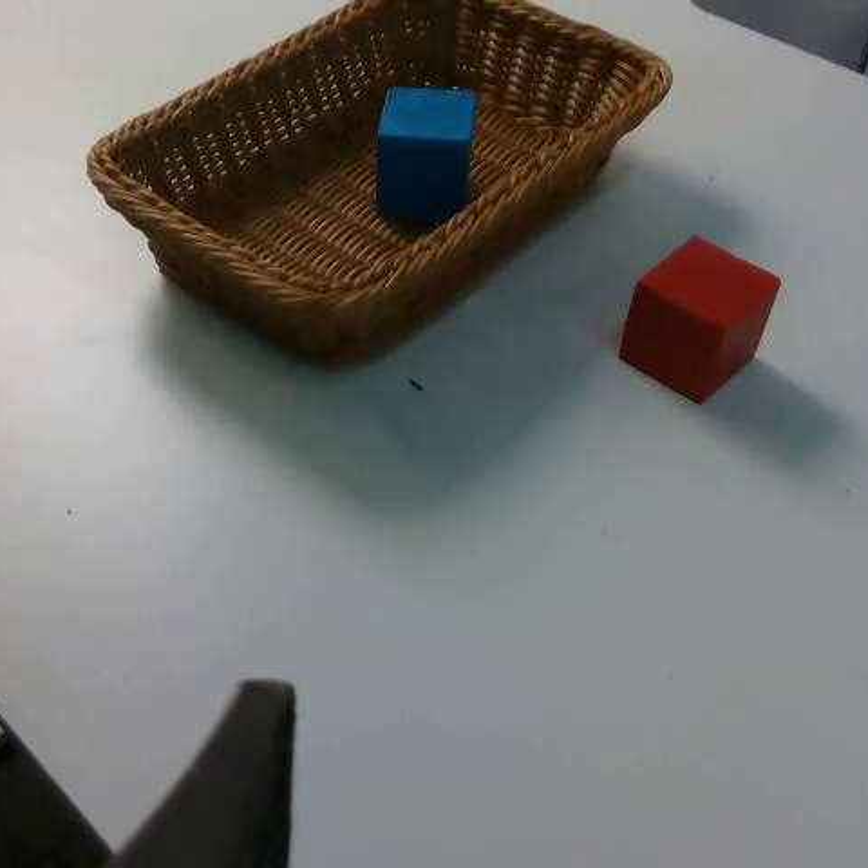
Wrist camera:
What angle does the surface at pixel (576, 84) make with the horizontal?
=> About 77°.
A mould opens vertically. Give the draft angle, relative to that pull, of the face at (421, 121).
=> About 90°.
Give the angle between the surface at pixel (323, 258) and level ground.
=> About 1°.
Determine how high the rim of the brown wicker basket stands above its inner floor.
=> About 0.06 m.
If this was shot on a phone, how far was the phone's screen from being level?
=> About 43°.
